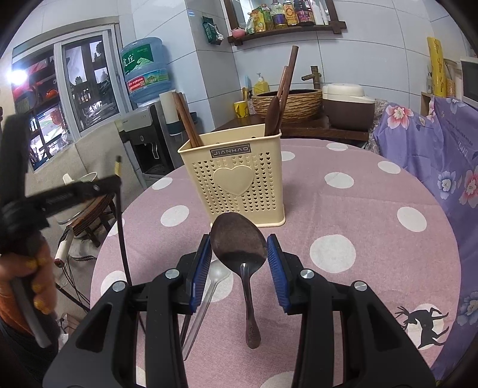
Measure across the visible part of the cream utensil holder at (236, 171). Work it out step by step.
Physical span ≈ 13.0 cm
Edges: (191, 178), (281, 174)
Span in the image = √((281 − 191)² + (178 − 174)²) = 90 px
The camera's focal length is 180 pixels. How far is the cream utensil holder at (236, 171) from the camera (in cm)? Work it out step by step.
Distance = focal length × physical span ÷ span in the image = 180 × 13.0 ÷ 90 = 26.0 cm
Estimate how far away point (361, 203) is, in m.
0.293
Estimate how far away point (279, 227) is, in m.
0.297
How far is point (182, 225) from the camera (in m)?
0.352
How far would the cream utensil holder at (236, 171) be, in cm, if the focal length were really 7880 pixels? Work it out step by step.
Distance = focal length × physical span ÷ span in the image = 7880 × 13.0 ÷ 90 = 1138.2 cm
